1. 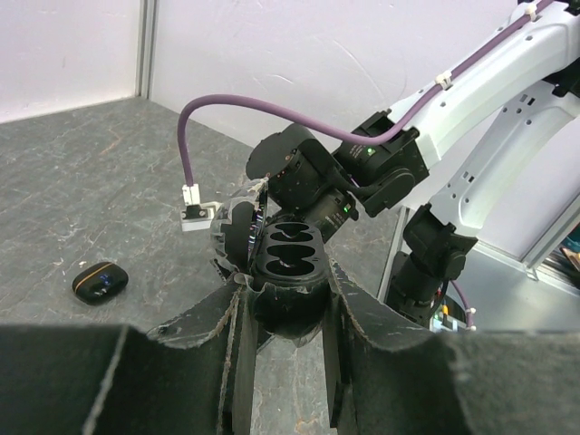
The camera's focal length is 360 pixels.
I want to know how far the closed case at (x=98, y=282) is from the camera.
15.3 inches

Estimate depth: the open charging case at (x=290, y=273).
5.0 inches

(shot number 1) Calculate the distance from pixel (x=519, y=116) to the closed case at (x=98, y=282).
19.9 inches

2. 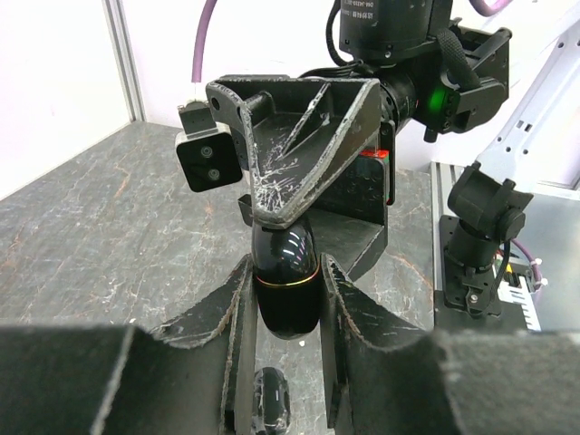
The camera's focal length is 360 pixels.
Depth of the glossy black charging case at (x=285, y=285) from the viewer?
4.6 inches

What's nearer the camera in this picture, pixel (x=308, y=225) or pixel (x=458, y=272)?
pixel (x=308, y=225)

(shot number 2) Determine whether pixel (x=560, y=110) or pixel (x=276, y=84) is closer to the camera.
pixel (x=276, y=84)

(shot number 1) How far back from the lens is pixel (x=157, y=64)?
35.0 inches

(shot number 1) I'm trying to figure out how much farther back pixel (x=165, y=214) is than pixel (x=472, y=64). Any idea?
8.2 inches

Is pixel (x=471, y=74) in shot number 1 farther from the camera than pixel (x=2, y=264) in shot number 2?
nope

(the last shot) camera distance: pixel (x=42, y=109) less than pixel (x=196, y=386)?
nope

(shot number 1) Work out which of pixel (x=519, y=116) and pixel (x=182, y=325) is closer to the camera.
pixel (x=182, y=325)

